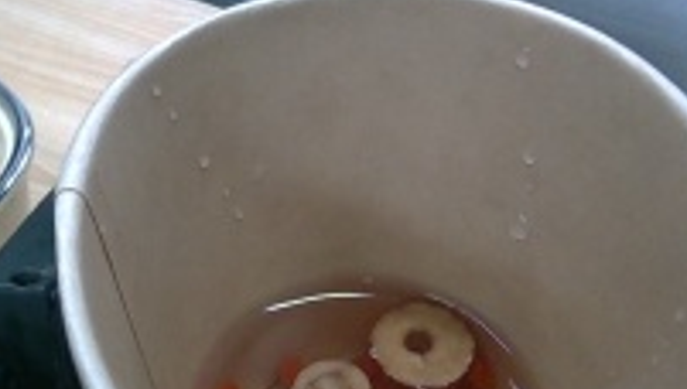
The direct distance between the paper cup seen at <425, 271> and the spot at <391, 8> works out to 0.054 m.
In the comparison between the spot at <316, 52> and the paper cup seen at <425, 271>, the closer to the camera is the spot at <316, 52>.
The distance from the camera to the spot at <172, 189> comes out to 0.095 m.
The scene depth at the spot at <254, 165> is 0.114 m.
From where the picture was taken, the spot at <391, 8> is about 0.105 m away.
Along the camera's viewing axis, the spot at <531, 32> is 0.099 m out.
